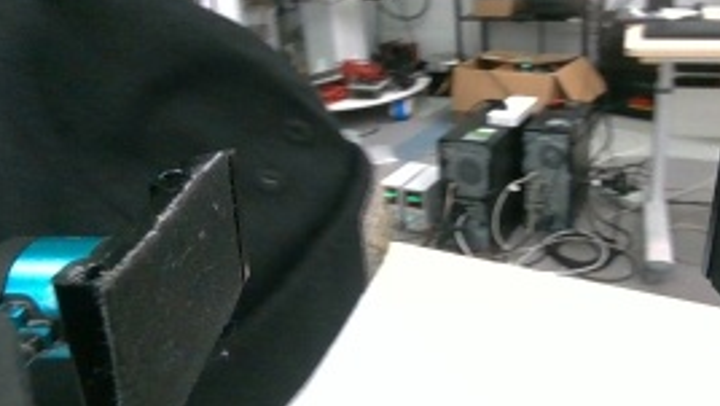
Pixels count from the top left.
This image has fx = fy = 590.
[request] The cap at <17, 159> vs the spot at pixel <396, 165>, which is nearer the lens?
[reply] cap at <17, 159>
[request] I want to know how far the spot at pixel <686, 283> is from the camera. Measure in millimeters. A rough figure will do.
[reply] 1561
[request] How far into the scene is the spot at pixel <587, 310>, counting from the camera, in millimeters? A rough figure will do.
[reply] 440
[request] Is the spot at pixel <715, 103> further back in the scene than the spot at pixel <667, 208>? (Y/N)
[reply] N.
[request] Which is nearer to us in this shot, the spot at pixel <38, 151> or the spot at pixel <95, 334>?
[reply] spot at pixel <95, 334>
[request] distance from the cap at <17, 159> to the spot at pixel <587, 310>, in millimeters? A rough figure will do.
[reply] 400
